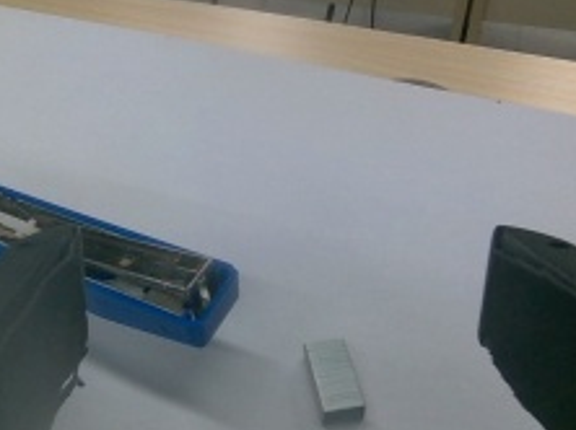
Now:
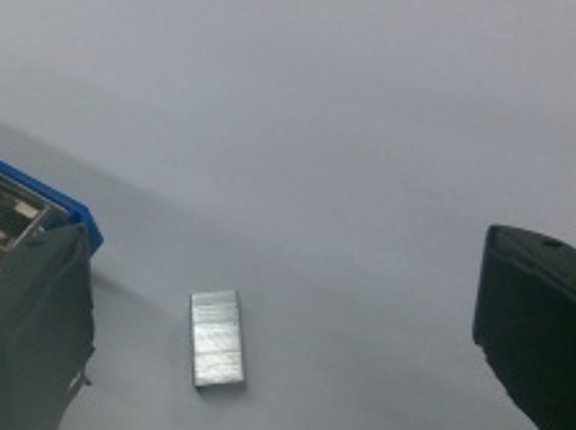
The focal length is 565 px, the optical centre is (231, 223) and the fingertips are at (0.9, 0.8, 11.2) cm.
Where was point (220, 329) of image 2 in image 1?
[334, 368]
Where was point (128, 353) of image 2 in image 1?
[256, 400]
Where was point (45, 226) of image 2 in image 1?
[206, 276]
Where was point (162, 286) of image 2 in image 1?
[274, 344]
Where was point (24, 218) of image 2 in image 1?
[187, 272]
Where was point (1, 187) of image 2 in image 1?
[162, 252]
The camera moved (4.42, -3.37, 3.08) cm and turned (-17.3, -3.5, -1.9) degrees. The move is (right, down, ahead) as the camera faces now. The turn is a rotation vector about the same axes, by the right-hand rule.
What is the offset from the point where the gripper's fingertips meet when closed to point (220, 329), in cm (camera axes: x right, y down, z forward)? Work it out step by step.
Match in image 1: (334, 368)
Lens distortion: small
Without the rotation = (334, 368) rotated by (17.3, 3.5, 1.9) degrees = (365, 199)
Parallax in x = 365 - 220 = 145 px
Pixels from centre = 365 - 231 = 134 px
Depth = (focal length * move right - pixels from centre * move ahead) / parallax = (565 * 4.42 - 134 * 3.08) / 145 = (2497.3 - 412.72) / 145 = 2084.58 / 145 = 14.4 cm
Right of the camera = (x - centre x) * depth / focal length = (220 - 231) * 14.4 / 565 = -0.3 cm
Down from the camera = (y - centre y) * depth / focal length = (329 - 223) * 14.4 / 565 = 2.7 cm
From the fingertips = (right, down, depth) - fingertips = (-0.3, 2.7, 14.4) - (0.9, 0.8, 11.2) = (-1.2, 1.9, 3.2) cm
Between the fingers? no
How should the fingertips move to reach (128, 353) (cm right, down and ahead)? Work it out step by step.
Match in image 1: (256, 400)
Lens distortion: small
Without the rotation = (256, 400) rotated by (17.3, 3.5, 1.9) degrees = (286, 226)
Parallax in x = 286 - 128 = 158 px
Pixels from centre = 286 - 231 = 55 px
Depth = (focal length * move right - pixels from centre * move ahead) / parallax = (565 * 4.42 - 55 * 3.08) / 158 = (2497.3 - 169.4) / 158 = 2327.9 / 158 = 14.7 cm
Right of the camera = (x - centre x) * depth / focal length = (128 - 231) * 14.7 / 565 = -2.7 cm
Down from the camera = (y - centre y) * depth / focal length = (353 - 223) * 14.7 / 565 = 3.4 cm
From the fingertips = (right, down, depth) - fingertips = (-2.7, 3.4, 14.7) - (0.9, 0.8, 11.2) = (-3.6, 2.6, 3.5) cm
Between the fingers? no
